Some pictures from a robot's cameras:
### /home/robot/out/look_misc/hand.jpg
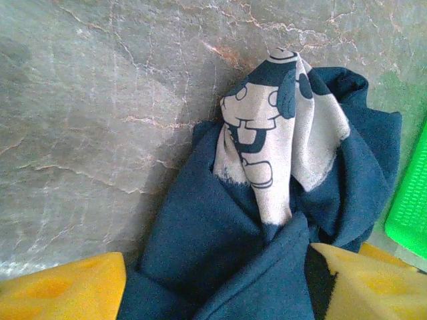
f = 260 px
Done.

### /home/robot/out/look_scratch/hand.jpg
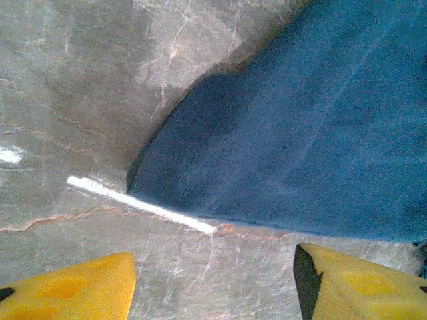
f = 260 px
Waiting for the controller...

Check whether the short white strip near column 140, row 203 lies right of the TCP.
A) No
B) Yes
A)
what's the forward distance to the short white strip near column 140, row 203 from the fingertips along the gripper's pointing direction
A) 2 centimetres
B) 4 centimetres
B)
